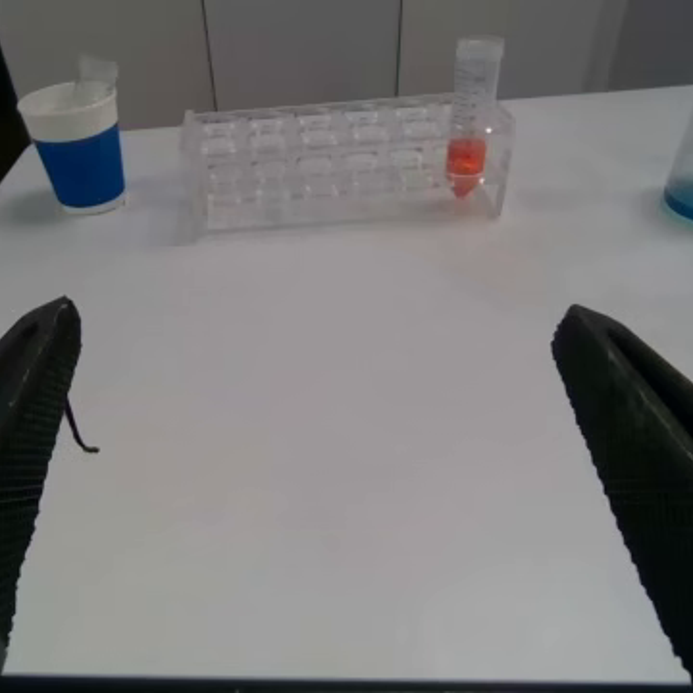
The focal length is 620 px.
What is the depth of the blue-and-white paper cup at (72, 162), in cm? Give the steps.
Actual size ≈ 10.8 cm
Edge pixels: (64, 83), (78, 213)
Apparent size = √((78 − 64)² + (213 − 83)²) = 131 px
Distance = focal length × actual size / apparent size = 620 × 10.8 / 131 = 51.1 cm
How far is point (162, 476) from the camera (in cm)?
31.2
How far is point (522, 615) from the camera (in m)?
0.25
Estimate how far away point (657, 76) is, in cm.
120.4
